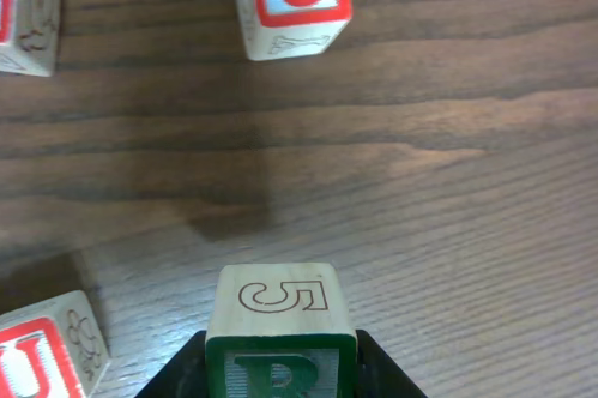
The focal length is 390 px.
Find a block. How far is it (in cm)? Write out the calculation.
Position in the image: (281, 339)
Endpoints: (206, 347), (356, 347)
Span in pixels = 356 - 206 = 150 px
Actual span ≈ 2.9 cm
Distance = focal length · actual span / span in pixels = 390 · 2.9 / 150 = 7.5 cm
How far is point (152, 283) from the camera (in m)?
0.144
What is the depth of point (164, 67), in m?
0.140
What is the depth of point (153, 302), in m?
0.144
